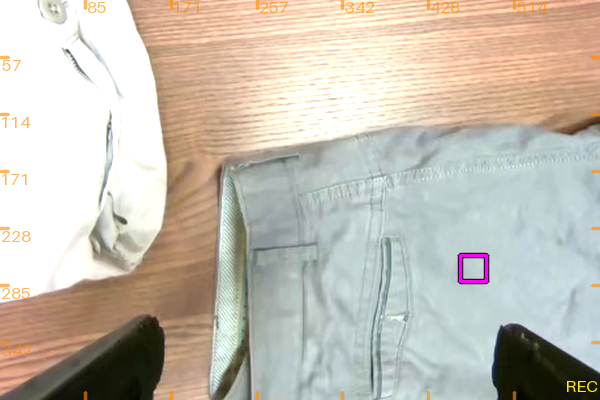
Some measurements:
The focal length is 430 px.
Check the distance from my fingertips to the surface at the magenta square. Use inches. Approx. 12.0 inches.
